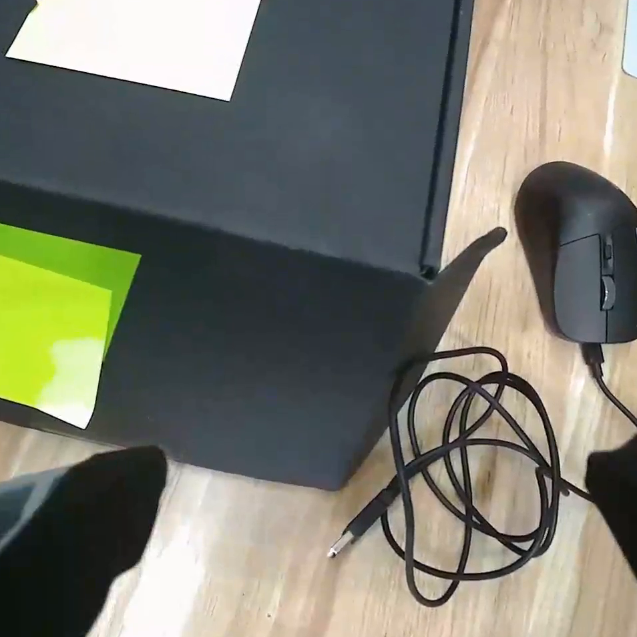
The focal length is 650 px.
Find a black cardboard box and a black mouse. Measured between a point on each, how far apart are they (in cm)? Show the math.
Black cardboard box: pixel (121, 155), depth ≈ 19.8 cm
Black mouse: pixel (583, 256), depth ≈ 36.4 cm
Gap across the image ≈ 19.9 cm
Depth gap = 36.4 - 19.8 = 16.6 cm
Distance = √(gap across the image² + depth gap²) = √(19.9² + 16.6²) = 25.9 cm
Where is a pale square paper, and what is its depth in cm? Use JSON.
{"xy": [145, 9], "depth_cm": 22.4}
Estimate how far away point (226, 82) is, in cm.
21.7
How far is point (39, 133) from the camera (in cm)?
19.5
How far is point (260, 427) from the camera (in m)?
0.273
